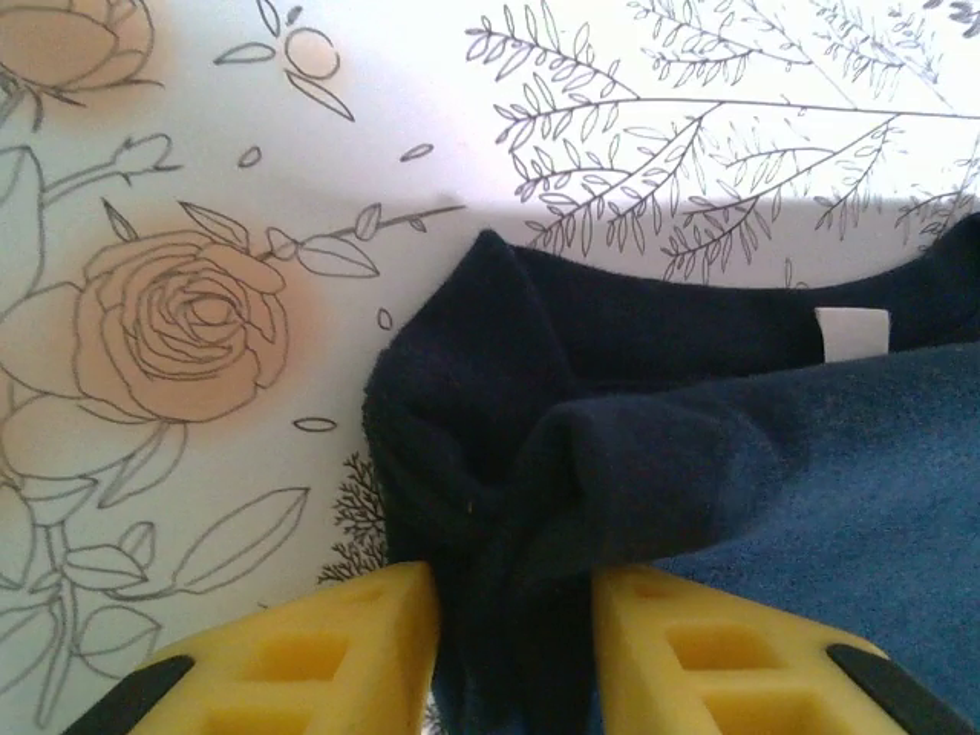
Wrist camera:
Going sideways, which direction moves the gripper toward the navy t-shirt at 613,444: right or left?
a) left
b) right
b
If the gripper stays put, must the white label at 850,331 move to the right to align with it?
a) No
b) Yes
a
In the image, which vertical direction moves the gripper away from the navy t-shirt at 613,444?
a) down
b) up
a
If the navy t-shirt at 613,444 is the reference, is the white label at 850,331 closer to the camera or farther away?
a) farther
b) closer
a
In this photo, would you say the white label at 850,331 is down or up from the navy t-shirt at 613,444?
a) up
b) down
a
